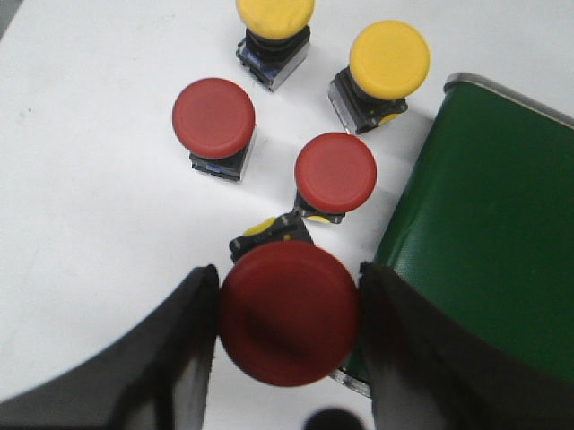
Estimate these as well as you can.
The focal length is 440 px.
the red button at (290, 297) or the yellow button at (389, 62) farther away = The yellow button
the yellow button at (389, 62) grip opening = 3.8 centimetres
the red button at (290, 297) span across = 3.6 centimetres
